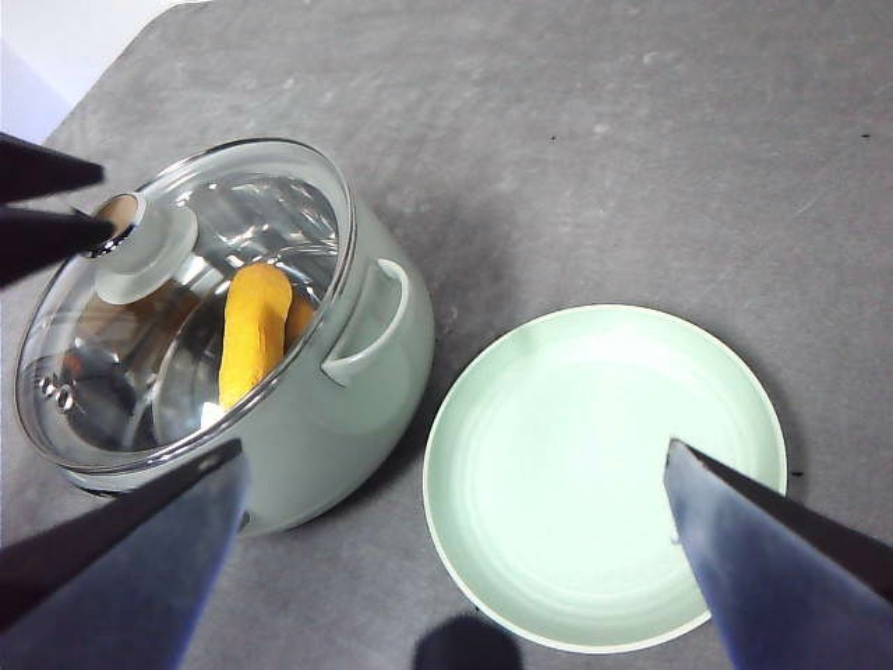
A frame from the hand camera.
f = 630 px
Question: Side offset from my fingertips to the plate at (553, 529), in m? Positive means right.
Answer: 0.056

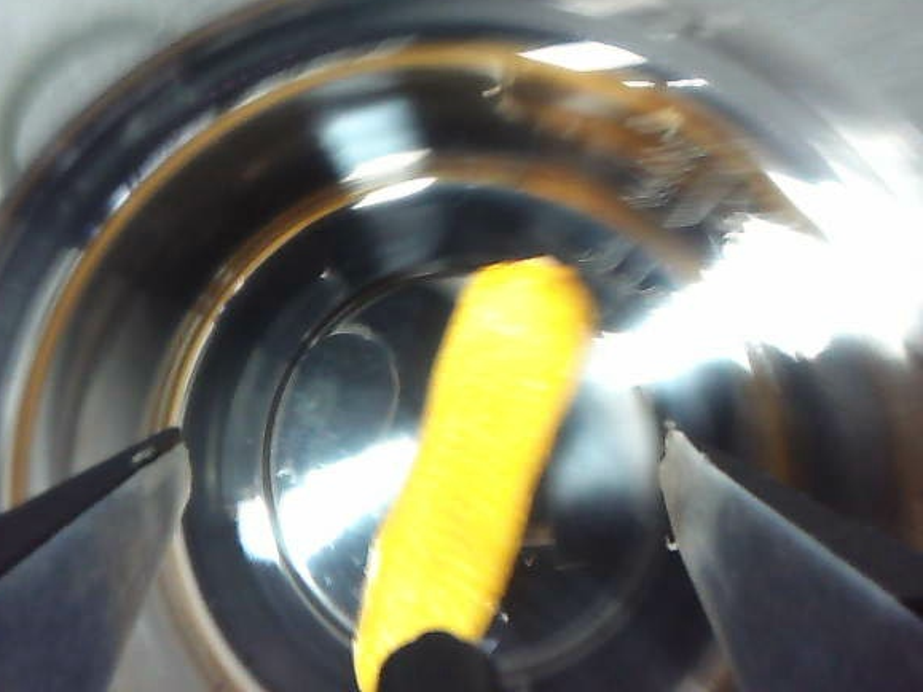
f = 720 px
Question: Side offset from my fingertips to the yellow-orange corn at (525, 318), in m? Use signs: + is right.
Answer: 0.028

